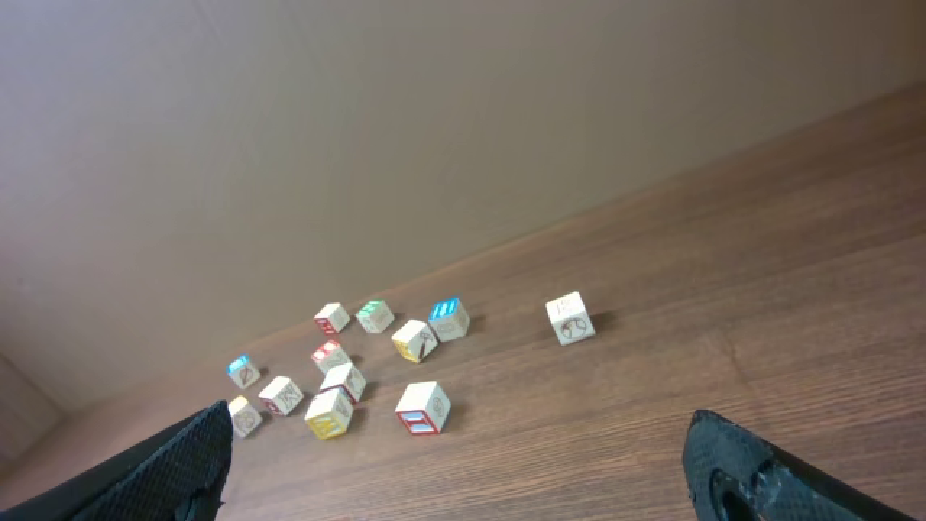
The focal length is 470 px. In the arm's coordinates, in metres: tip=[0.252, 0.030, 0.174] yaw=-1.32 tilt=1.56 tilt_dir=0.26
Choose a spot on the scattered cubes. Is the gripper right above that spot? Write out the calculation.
Scattered cubes: pixel (421, 405)
Spot straight below the gripper: below the image
Error right in the image ≈ -0.109 m
Error up in the image ≈ 0.210 m
Image right, in the arm's axes = (cos(yaw), sin(yaw)) = (cos(-1.32), sin(-1.32)) = (0.248, -0.969)
Image up, in the arm's axes = (-sin(yaw), cos(yaw)) = (0.969, 0.248)
Move = error right × image right + error up × image up = -0.109 × (0.248, -0.969) + 0.210 × (0.969, 0.248) = (0.176, 0.158) m
Goal = tip + move = (0.252, 0.030) + (0.176, 0.158) = (0.428, 0.188) m
Distance to move = √(0.176² + 0.158²) = 0.237 m
Lined up (within 0.02 m)? 0.237 ≥ 0.02, so no
